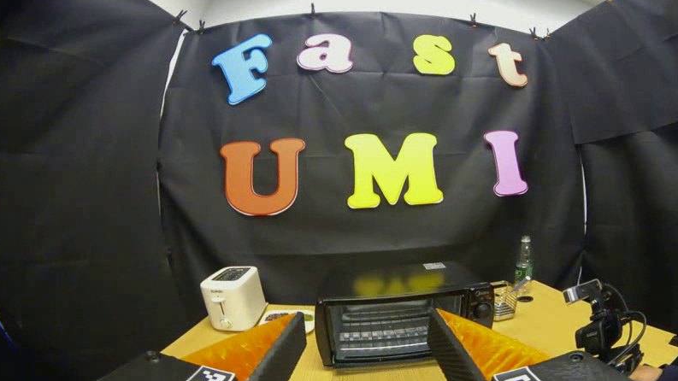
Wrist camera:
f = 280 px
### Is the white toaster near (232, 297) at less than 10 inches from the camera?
No

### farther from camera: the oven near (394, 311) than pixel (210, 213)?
No

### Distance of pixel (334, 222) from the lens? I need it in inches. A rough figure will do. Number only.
35

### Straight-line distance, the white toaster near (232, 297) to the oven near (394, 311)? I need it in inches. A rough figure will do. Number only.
15

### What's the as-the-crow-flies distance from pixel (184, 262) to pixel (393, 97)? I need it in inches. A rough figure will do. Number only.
41

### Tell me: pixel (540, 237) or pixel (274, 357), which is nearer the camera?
pixel (274, 357)

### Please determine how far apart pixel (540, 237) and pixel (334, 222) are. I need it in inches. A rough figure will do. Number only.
31

